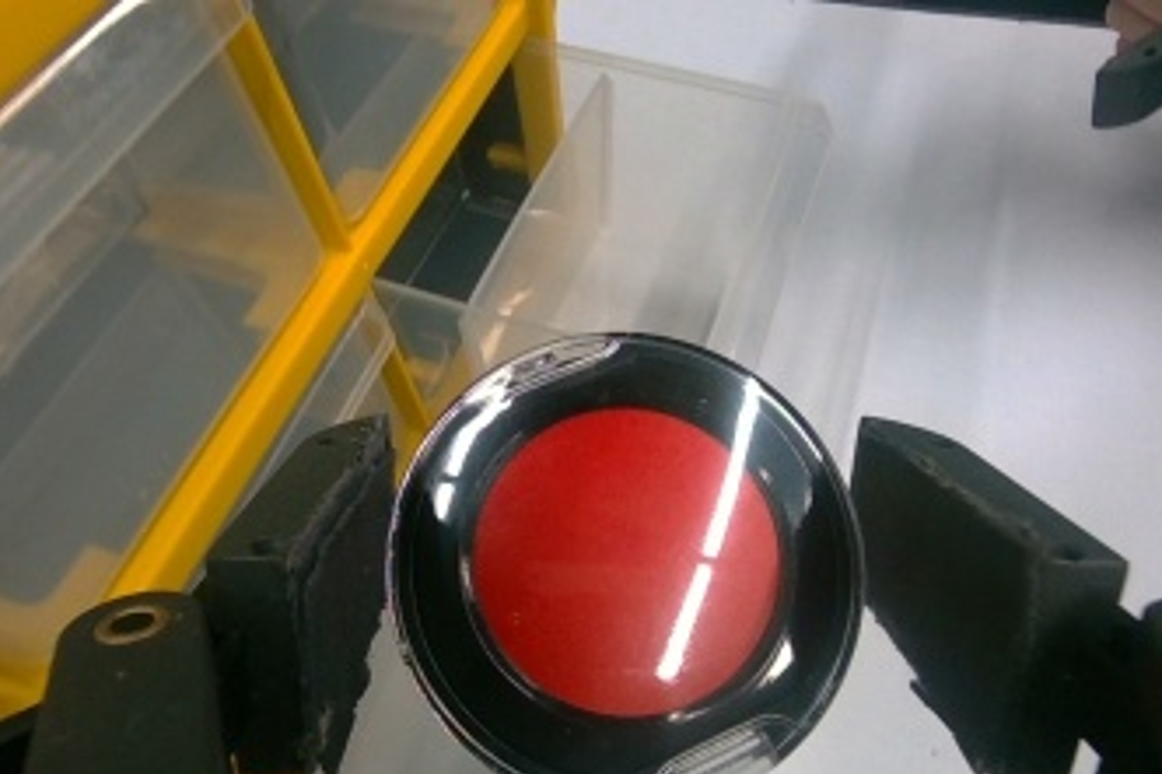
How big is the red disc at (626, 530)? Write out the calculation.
True size ≈ 3.4 cm
Edge pixels: (626, 411), (626, 716)
Apparent size = 716 − 411 = 305 px
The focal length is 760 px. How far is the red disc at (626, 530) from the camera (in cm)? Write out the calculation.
Depth = focal length × true size ÷ apparent size = 760 × 3.4 ÷ 305 = 8.5 cm
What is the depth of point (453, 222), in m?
0.34
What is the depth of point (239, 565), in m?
0.07
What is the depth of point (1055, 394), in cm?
30.0
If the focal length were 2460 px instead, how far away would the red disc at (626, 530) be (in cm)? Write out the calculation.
Depth = focal length × true size ÷ apparent size = 2460 × 3.4 ÷ 305 = 27.4 cm
